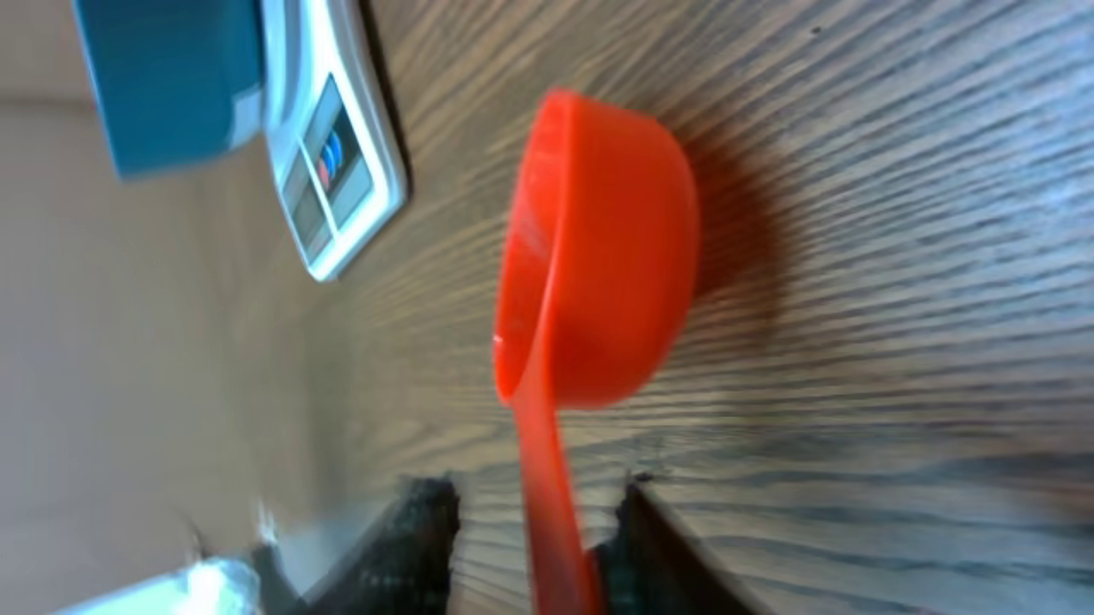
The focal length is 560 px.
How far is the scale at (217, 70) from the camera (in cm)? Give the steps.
Physical span ≈ 12.2 cm
Opposite edges: (108, 140), (395, 140)
Span in the image = 395 − 108 = 287 px
Depth = focal length × physical span / span in the image = 560 × 12.2 / 287 = 23.8 cm
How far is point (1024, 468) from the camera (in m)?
0.083
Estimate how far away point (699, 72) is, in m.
0.117
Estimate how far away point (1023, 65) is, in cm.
7.5
